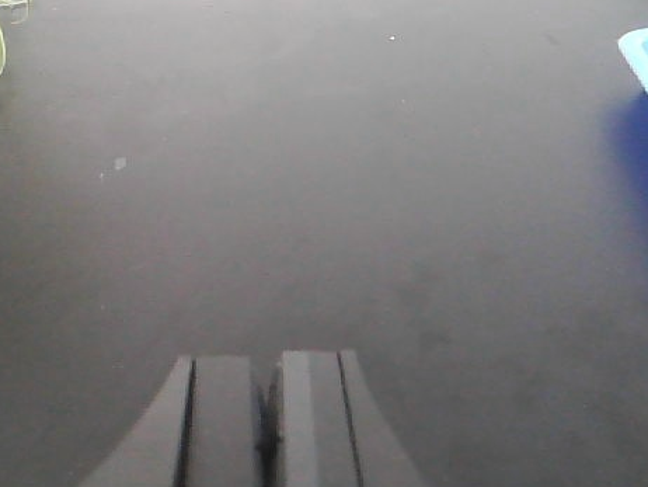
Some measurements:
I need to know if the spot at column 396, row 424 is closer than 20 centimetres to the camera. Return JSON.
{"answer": false}
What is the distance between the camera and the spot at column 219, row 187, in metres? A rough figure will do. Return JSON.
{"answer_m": 0.41}
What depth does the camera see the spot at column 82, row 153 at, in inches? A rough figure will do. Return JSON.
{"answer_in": 17}
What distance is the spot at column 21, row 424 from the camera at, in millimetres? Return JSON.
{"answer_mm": 273}
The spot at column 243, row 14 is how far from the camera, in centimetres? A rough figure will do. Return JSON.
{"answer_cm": 64}
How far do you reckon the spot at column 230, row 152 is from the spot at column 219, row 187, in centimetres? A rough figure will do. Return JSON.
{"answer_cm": 4}
